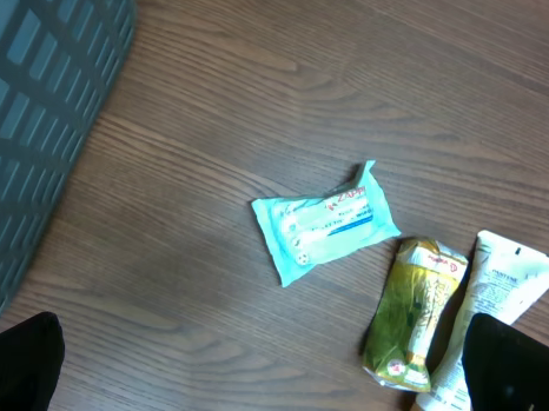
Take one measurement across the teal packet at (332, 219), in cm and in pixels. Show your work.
Real size ~ 12.2 cm
Endpoints: (266, 244), (386, 200)
Size in pixels = sqrt((386 - 266)**2 + (244 - 200)**2) = 128 px
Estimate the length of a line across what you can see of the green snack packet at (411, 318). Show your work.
Real size ~ 13.7 cm
Endpoints: (391, 386), (435, 241)
Size in pixels = sqrt((435 - 391)**2 + (386 - 241)**2) = 152 px
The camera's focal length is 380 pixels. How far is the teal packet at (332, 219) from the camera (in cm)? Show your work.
Distance = focal length * real size / size in pixels = 380 * 12.2 / 128 = 36.2 cm
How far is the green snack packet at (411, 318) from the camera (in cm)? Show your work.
Distance = focal length * real size / size in pixels = 380 * 13.7 / 152 = 34.2 cm
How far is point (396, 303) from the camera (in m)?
0.36
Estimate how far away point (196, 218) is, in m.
0.37
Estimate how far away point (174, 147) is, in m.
0.37
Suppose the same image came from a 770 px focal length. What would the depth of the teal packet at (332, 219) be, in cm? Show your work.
Distance = focal length * real size / size in pixels = 770 * 12.2 / 128 = 73.4 cm
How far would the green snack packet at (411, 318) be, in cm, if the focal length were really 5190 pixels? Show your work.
Distance = focal length * real size / size in pixels = 5190 * 13.7 / 152 = 467.8 cm
